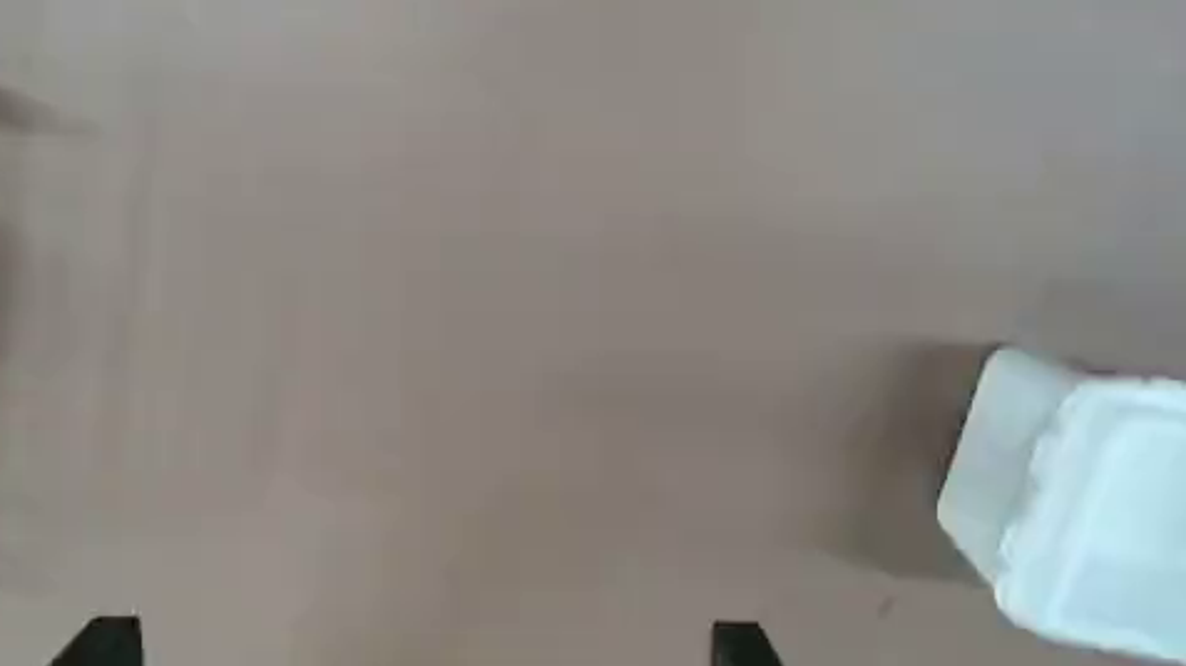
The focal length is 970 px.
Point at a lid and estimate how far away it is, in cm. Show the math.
Pixel: (1140, 545)
Endpoints: (1130, 653), (1180, 384)
Apparent span = sqrt((1180 - 1130)^2 + (653 - 384)^2) = 274 px
Physical span: about 15.0 cm
Distance from the camera = focal length * physical span / apparent span = 970 * 15.0 / 274 = 53.1 cm
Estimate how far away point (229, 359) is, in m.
0.640
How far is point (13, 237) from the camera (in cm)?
62.3
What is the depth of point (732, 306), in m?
0.622
